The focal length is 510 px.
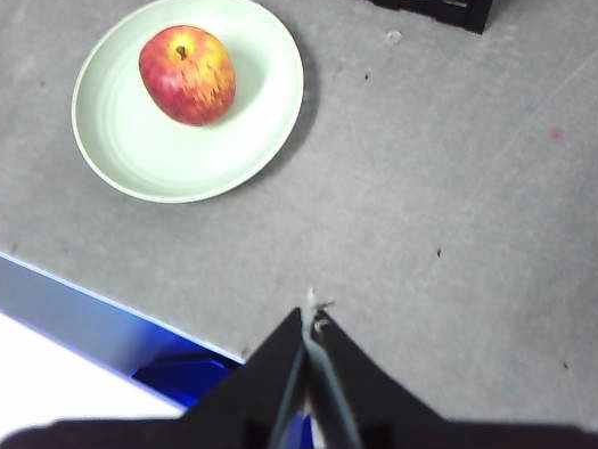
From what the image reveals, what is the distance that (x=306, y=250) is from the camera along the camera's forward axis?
402 mm

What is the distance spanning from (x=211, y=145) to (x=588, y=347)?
0.325 metres

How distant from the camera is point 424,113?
42.2 cm

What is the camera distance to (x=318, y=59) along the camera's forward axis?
1.486ft

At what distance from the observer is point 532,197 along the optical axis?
0.387 metres

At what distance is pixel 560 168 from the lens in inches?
15.38

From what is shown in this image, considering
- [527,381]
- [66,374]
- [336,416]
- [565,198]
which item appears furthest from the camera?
[66,374]

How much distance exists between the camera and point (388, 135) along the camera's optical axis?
42.1 cm

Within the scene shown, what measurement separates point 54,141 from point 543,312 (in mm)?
427

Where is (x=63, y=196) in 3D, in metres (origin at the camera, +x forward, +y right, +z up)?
(0.447, -0.202, 0.024)

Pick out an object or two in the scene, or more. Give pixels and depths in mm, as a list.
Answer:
- apple (188, 74): 384 mm
- plate (154, 155): 441 mm

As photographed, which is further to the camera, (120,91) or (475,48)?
(120,91)

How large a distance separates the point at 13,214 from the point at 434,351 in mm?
365

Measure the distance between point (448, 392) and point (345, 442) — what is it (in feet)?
0.984

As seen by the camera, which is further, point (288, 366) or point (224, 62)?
point (224, 62)

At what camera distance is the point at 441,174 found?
15.90 inches

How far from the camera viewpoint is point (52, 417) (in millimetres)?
401

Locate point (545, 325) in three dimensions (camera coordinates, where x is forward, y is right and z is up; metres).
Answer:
(0.359, 0.173, -0.071)
